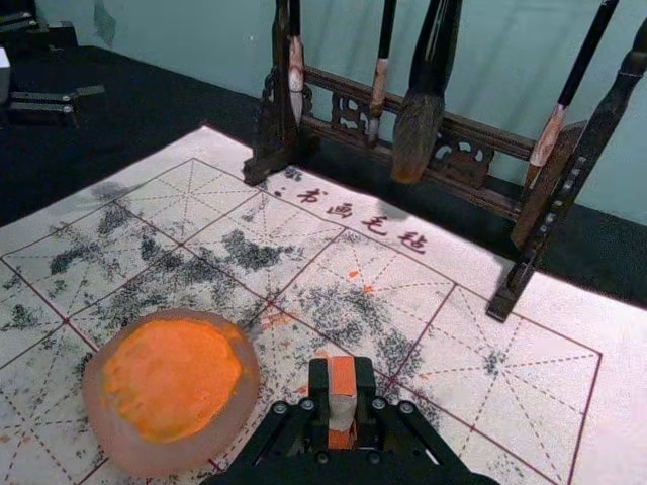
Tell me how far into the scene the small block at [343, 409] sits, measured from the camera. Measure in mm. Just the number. 143
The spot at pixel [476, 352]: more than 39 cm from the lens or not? no
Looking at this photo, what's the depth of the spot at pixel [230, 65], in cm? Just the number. 53.8
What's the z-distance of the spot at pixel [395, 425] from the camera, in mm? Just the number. 125
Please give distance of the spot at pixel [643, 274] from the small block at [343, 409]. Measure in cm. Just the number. 29.5
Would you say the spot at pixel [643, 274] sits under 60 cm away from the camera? yes
